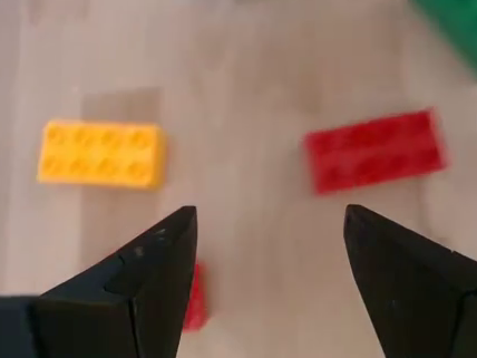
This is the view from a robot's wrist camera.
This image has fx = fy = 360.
Please report the distance between the lens and the small yellow block at pixel (104, 154). [centimetres]
18.9 cm
What width must the gripper clear to close on the small yellow block at pixel (104, 154), in centimetres?
3.2 cm
Determine the length of the small yellow block at pixel (104, 154). [centimetres]
6.5 cm
